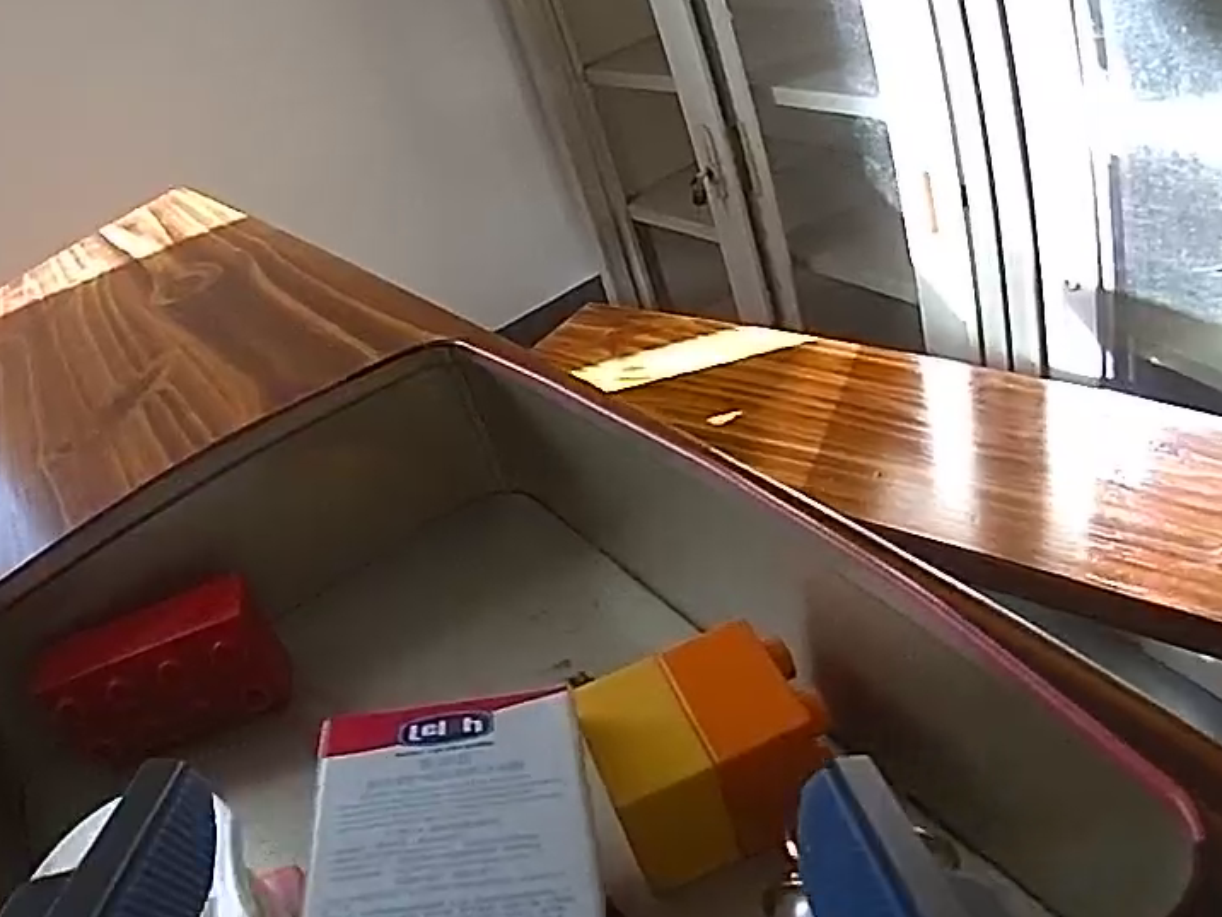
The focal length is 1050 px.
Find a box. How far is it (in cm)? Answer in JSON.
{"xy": [1040, 702], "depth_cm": 13.6}
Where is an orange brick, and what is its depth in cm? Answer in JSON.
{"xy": [724, 736], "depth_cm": 17.9}
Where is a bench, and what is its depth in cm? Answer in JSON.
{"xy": [1123, 518], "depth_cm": 63.1}
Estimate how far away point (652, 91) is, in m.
1.564
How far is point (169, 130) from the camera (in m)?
1.334
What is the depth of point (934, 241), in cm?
103.5
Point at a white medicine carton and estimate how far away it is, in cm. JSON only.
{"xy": [454, 902], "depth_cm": 14.8}
